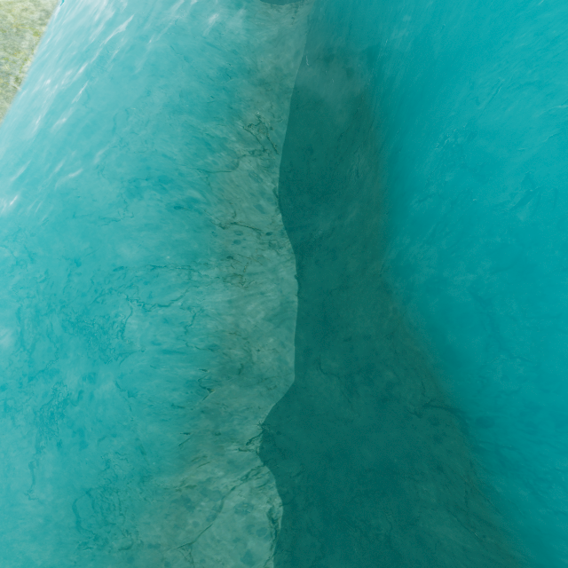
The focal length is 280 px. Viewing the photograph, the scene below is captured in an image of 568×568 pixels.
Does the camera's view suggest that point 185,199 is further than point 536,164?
Yes

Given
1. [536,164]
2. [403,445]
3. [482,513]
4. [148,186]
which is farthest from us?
[148,186]

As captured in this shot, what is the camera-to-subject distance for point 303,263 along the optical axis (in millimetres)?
9555

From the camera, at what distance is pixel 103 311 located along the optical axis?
751cm

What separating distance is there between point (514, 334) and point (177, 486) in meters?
8.42

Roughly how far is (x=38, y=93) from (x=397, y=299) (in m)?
12.1

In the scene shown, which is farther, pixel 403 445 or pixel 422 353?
pixel 403 445

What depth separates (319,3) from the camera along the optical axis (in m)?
10.1

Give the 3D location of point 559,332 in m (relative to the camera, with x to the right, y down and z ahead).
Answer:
(3.26, 0.57, 3.36)

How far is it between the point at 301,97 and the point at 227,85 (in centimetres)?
275

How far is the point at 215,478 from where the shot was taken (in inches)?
314

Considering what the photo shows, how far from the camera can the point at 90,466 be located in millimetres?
7008

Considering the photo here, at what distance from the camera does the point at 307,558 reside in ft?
28.4

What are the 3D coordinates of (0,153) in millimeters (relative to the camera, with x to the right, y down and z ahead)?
(-8331, -3846, 8344)

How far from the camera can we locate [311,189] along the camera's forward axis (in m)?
11.2

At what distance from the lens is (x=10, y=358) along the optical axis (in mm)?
7668

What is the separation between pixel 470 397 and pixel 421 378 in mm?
1427

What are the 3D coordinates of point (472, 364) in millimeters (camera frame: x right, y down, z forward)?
(3040, 1295, 4578)

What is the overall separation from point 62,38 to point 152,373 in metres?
11.2

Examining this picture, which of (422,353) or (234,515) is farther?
(234,515)

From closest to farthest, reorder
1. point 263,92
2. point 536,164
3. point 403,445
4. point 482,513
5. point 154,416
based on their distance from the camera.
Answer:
point 536,164
point 482,513
point 154,416
point 403,445
point 263,92

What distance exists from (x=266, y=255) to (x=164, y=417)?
5612 mm

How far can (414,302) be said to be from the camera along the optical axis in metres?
5.76
